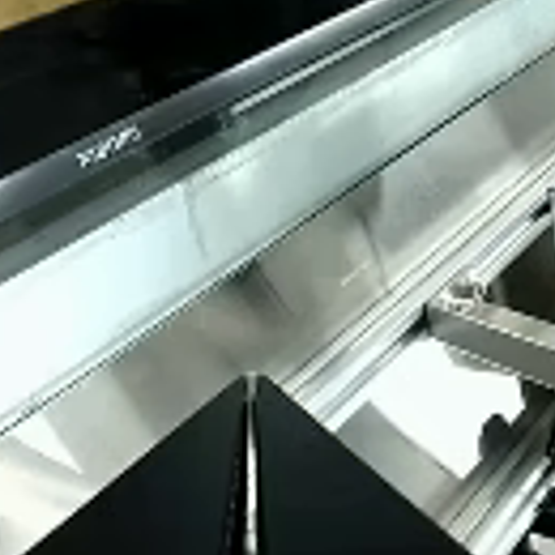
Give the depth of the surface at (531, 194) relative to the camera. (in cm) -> About 52.4 cm.
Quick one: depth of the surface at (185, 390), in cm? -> About 36.4 cm.
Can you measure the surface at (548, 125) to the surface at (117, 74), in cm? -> About 28.4 cm.
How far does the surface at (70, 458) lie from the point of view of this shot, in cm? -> About 32.7 cm.
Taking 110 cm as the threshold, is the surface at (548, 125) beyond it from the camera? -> No.
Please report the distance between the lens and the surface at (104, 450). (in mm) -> About 337 mm.
